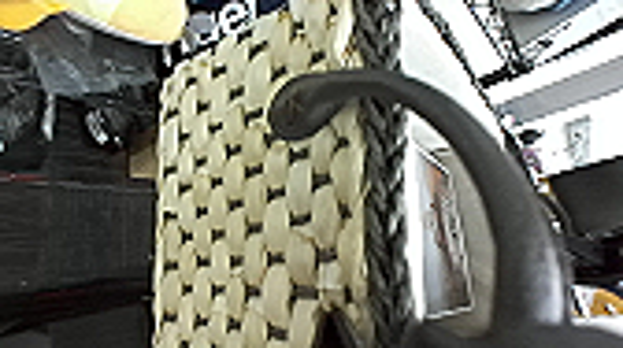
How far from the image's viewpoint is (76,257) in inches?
33.74

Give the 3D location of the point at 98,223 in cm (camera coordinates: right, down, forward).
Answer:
(-57.2, 11.2, 90.6)

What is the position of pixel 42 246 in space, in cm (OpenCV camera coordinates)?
(-64.8, 15.5, 80.9)

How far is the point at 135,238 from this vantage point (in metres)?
0.99

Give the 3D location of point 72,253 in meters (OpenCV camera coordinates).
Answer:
(-0.605, 0.182, 0.852)

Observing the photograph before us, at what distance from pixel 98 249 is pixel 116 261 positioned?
0.06m

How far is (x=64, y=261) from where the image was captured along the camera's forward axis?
32.92 inches

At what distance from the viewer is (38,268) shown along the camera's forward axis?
2.594 feet

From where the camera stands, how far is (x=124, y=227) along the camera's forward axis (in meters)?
0.97

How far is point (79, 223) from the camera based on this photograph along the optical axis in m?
0.87

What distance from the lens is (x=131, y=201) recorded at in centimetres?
100.4

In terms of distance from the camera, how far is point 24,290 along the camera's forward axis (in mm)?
758

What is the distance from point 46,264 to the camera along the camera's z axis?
2.639 ft
